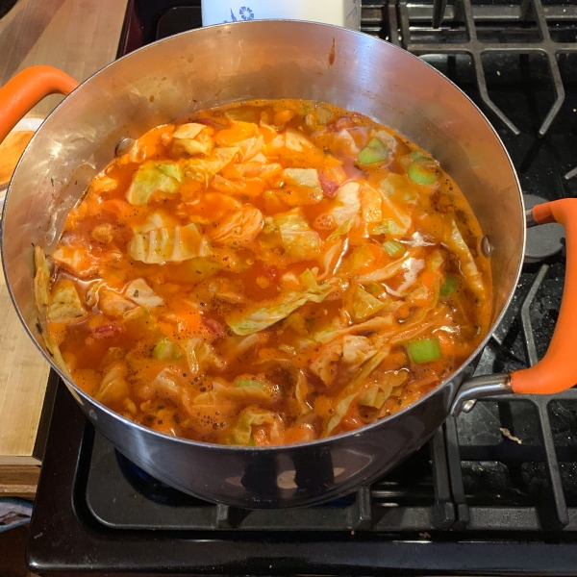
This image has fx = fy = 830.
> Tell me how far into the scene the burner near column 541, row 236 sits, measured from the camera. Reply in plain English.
The burner near column 541, row 236 has a depth from the camera of 20.8 inches.
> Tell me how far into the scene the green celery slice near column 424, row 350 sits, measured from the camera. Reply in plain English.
The green celery slice near column 424, row 350 has a depth from the camera of 18.5 inches.
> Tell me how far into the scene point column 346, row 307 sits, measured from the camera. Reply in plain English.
Point column 346, row 307 has a depth from the camera of 19.2 inches.
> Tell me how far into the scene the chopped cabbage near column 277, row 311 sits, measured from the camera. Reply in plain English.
The chopped cabbage near column 277, row 311 has a depth from the camera of 18.9 inches.
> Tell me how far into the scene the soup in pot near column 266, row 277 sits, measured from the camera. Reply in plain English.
The soup in pot near column 266, row 277 has a depth from the camera of 19.7 inches.
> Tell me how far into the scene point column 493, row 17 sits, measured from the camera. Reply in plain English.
Point column 493, row 17 has a depth from the camera of 24.1 inches.
